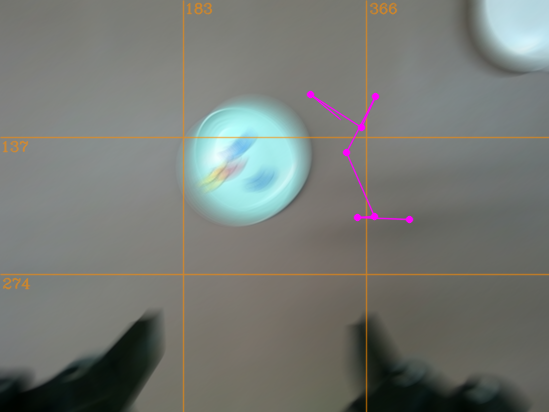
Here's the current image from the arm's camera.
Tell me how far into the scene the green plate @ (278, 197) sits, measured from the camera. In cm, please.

58

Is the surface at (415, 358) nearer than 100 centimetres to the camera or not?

yes

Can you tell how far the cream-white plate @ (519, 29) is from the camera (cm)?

55

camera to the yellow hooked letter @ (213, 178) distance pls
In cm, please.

58

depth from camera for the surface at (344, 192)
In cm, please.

60

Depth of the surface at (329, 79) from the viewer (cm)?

57

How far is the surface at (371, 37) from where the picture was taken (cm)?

56

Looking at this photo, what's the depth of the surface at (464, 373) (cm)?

65

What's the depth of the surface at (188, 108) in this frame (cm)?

57

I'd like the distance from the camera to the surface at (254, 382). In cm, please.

65

